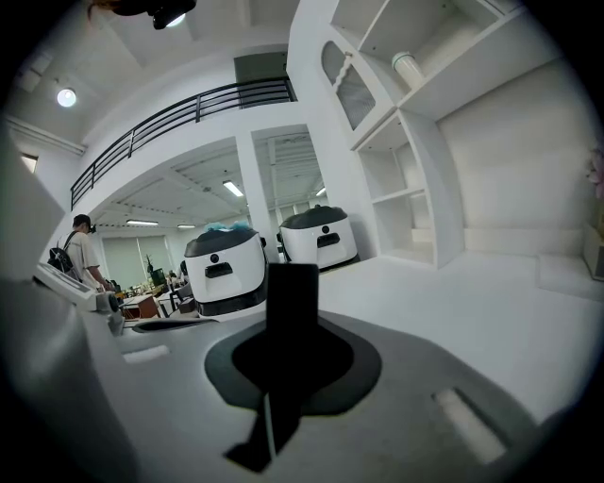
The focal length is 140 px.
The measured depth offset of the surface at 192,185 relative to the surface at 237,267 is 1.90 metres.
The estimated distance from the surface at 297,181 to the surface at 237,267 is 3.98 metres.
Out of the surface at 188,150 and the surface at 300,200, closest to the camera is the surface at 188,150.
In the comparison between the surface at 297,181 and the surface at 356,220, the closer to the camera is the surface at 356,220.
